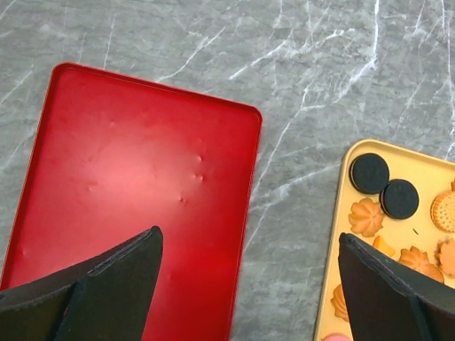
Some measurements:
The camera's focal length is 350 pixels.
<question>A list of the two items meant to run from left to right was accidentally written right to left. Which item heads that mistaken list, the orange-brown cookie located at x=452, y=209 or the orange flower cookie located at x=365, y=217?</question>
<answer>the orange-brown cookie</answer>
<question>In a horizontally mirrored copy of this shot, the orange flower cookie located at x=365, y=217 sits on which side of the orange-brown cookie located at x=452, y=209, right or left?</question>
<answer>right</answer>
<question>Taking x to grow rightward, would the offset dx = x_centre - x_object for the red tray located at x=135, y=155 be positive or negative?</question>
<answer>positive</answer>
